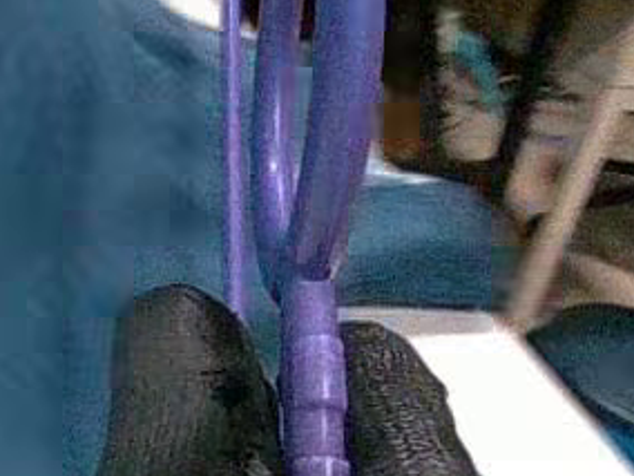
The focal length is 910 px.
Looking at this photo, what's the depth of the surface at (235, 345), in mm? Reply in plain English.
The surface at (235, 345) appears at a camera distance of 76 mm.
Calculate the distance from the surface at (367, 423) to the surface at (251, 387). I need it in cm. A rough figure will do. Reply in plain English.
The distance of the surface at (367, 423) from the surface at (251, 387) is about 1 cm.
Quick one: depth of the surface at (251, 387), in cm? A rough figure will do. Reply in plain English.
Looking through the camera, the surface at (251, 387) is about 7 cm away.
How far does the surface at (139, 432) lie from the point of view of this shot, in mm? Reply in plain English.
The range from the camera to the surface at (139, 432) is 65 mm.
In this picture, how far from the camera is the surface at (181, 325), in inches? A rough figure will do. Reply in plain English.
The surface at (181, 325) has a depth from the camera of 3 in.
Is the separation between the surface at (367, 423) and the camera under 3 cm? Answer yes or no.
no
